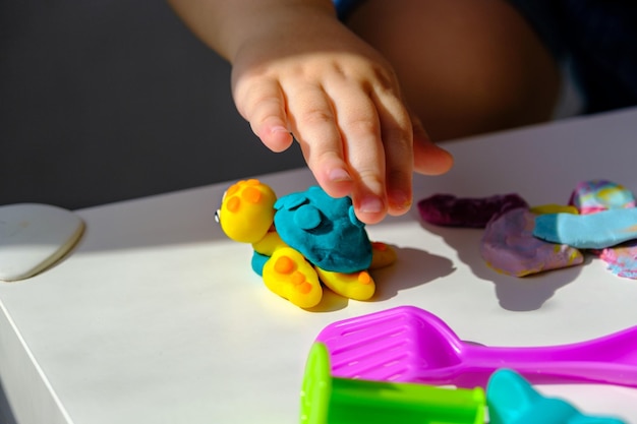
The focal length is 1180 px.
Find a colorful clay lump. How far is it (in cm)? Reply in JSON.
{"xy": [302, 242], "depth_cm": 42.0}
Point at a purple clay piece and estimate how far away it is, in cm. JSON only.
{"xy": [466, 209], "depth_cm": 47.8}
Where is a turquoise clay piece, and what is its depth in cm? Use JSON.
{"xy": [324, 230], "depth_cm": 42.0}
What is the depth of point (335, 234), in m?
0.419
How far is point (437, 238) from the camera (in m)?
0.471
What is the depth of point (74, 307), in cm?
43.1
